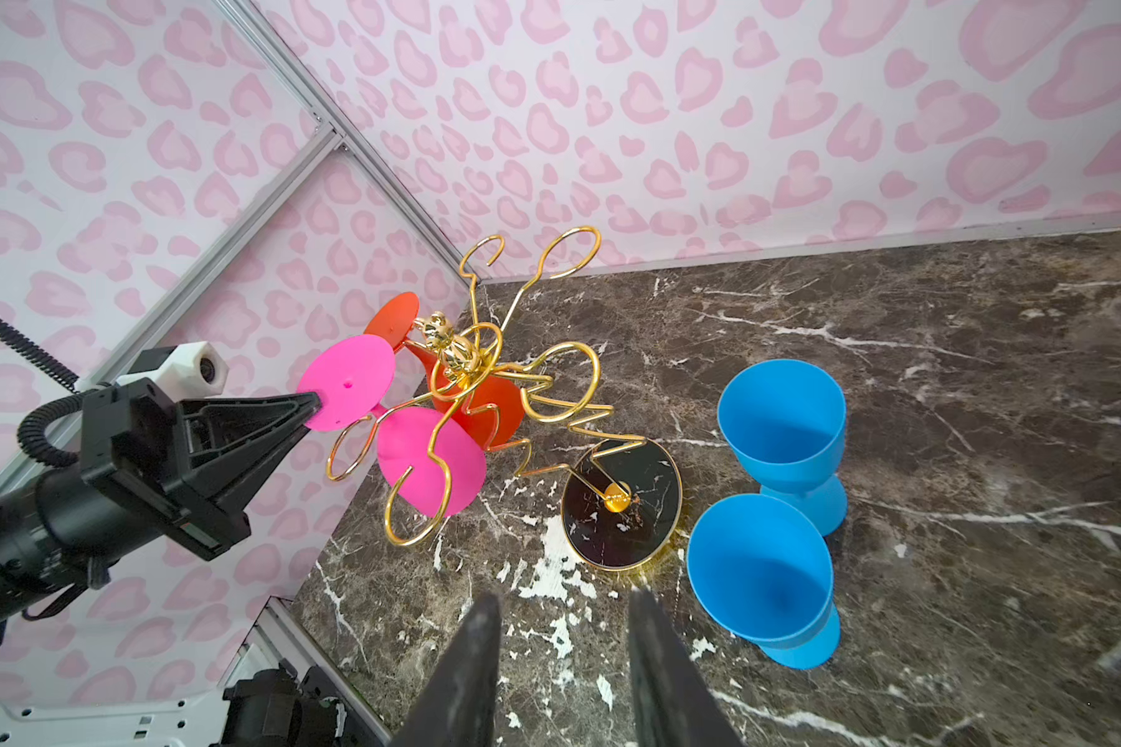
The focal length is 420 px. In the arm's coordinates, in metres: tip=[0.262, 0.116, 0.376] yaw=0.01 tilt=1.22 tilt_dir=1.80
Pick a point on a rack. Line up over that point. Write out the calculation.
Rack: pixel (652, 483)
Going straight down, the gripper lands at: (789, 716)
Gap right in the image: about -0.080 m
Gap up in the image: about 0.201 m
Image right, in the arm's axes = (cos(yaw), sin(yaw)) = (cos(0.01), sin(0.01)) = (1.000, 0.010)
Image up, in the arm's axes = (-sin(yaw), cos(yaw)) = (-0.010, 1.000)
Move = gap right * image right + gap up * image up = -0.080 * (1.000, 0.010) + 0.201 * (-0.010, 1.000) = (-0.082, 0.200) m
New position = tip + move = (0.262, 0.116) + (-0.082, 0.200) = (0.180, 0.316) m
Length of the move = sqrt((-0.082)^2 + 0.200^2) = 0.216 m
Already lined up (within 0.02 m)? 0.216 >= 0.02, so no
